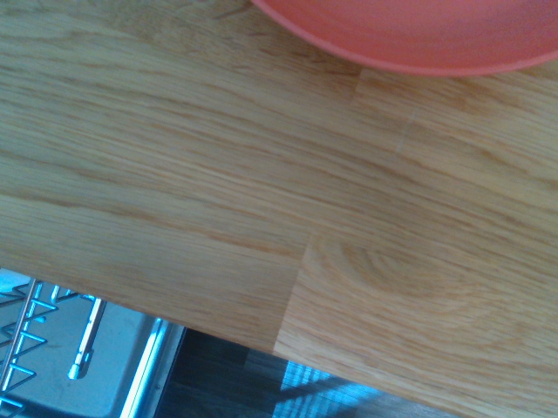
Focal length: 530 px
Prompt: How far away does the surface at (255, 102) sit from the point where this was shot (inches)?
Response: 8.6 inches

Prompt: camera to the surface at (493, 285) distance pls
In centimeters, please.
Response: 21.6 centimeters

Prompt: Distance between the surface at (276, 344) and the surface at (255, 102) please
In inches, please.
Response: 3.9 inches

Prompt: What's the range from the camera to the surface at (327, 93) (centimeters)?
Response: 21.7 centimeters

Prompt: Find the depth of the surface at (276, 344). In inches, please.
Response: 8.5 inches

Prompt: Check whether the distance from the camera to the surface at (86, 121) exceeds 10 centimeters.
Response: Yes

